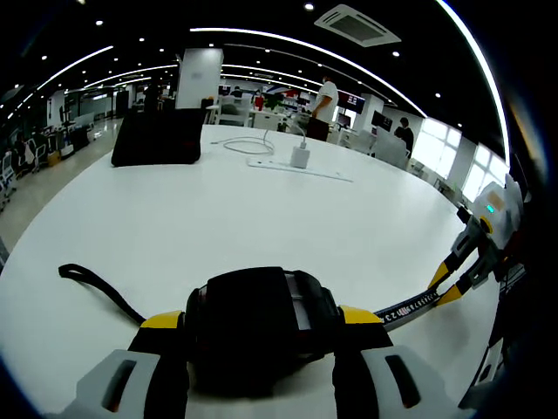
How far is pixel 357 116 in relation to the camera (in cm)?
506.8

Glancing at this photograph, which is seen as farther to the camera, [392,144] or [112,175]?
[392,144]

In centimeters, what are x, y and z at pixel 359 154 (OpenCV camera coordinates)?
(56.1, -41.4, 97.7)

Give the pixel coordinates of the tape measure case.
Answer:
(262,324)

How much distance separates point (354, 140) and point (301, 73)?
4.132 m

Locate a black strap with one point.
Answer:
[104, 285]

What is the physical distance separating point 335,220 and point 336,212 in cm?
2.7

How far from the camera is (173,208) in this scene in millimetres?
238

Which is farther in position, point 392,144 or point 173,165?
point 392,144

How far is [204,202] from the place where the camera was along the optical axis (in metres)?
0.262

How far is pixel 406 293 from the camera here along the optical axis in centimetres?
17.9

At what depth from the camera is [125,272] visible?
0.141 m

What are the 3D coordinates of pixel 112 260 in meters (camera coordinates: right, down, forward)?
(-0.169, 0.042, 0.146)

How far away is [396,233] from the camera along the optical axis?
0.295 meters

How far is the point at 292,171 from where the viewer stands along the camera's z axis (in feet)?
1.412

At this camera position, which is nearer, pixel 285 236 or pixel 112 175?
pixel 285 236

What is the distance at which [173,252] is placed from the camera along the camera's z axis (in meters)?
0.177

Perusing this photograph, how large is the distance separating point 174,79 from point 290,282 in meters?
6.494

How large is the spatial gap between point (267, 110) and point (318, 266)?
3.872m
